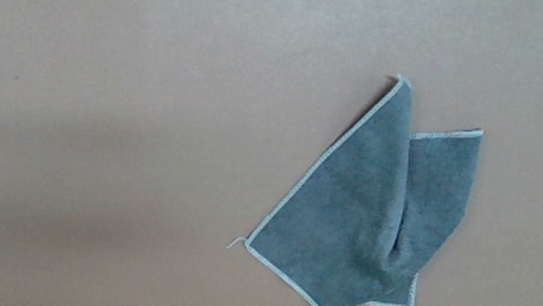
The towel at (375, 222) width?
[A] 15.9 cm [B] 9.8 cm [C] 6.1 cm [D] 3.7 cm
A
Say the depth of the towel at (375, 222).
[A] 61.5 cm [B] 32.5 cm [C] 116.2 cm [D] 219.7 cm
A
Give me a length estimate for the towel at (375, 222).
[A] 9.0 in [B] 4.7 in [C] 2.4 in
A
